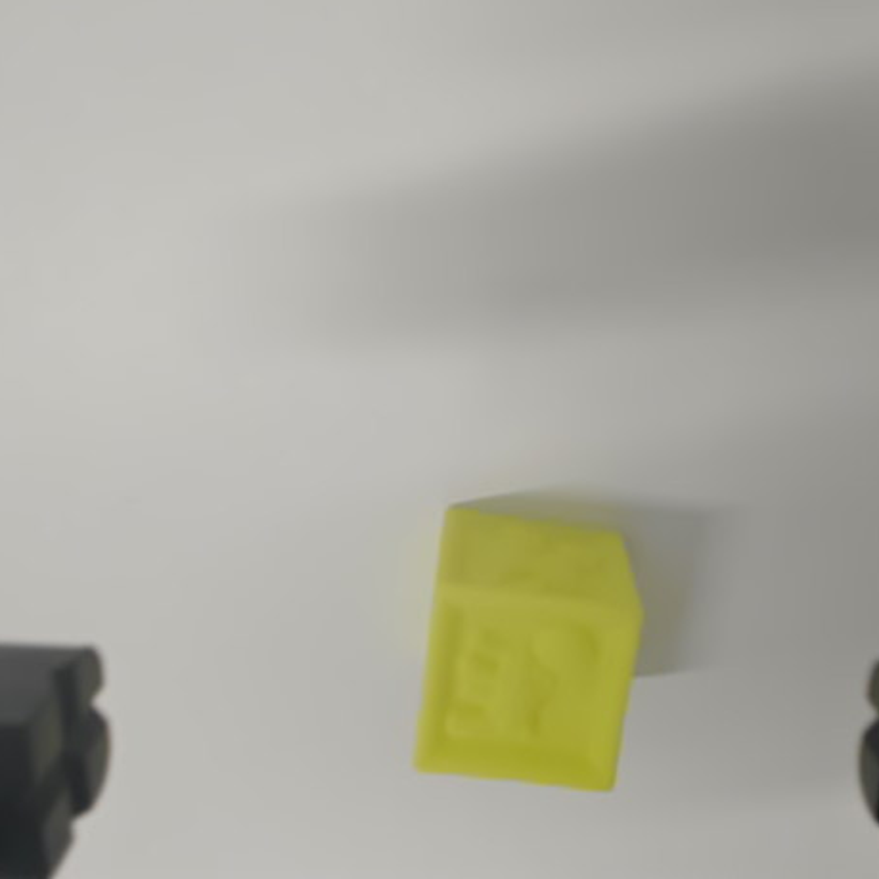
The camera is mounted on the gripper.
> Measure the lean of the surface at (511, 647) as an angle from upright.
85°.
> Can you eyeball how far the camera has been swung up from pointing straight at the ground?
16°.
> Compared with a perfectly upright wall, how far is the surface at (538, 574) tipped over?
3°.
